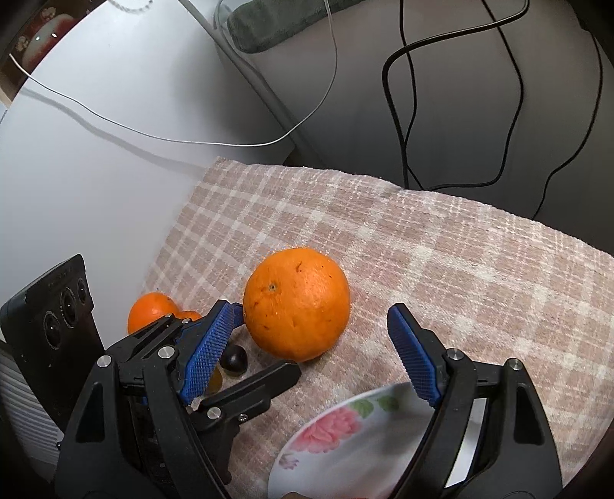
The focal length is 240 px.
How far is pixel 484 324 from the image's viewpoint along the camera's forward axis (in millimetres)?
112

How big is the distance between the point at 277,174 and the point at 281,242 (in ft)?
0.30

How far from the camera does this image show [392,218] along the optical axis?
0.580 feet

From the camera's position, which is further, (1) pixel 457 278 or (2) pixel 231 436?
(1) pixel 457 278

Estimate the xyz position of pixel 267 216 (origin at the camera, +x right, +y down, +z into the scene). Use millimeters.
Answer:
(-43, -27, 242)

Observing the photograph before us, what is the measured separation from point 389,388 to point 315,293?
2.55 inches

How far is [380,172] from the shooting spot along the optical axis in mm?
401

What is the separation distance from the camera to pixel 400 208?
0.18 m

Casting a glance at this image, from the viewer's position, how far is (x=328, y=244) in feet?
0.63

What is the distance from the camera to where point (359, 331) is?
15.0 cm

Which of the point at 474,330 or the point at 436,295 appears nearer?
the point at 474,330

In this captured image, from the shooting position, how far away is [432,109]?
22.3 centimetres

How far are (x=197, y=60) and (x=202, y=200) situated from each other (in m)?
0.24

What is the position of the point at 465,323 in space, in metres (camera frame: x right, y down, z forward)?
(0.099, 0.051, 0.119)

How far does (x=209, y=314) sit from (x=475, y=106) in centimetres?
30.3

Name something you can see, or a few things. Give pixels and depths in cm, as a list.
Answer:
- big orange (296,304): 12.2 cm
- flowered plate (345,433): 10.1 cm
- checked cloth (460,276): 13.3 cm

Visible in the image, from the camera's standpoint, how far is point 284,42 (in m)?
0.23

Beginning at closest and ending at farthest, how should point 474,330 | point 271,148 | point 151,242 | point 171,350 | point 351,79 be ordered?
point 171,350 → point 474,330 → point 351,79 → point 151,242 → point 271,148
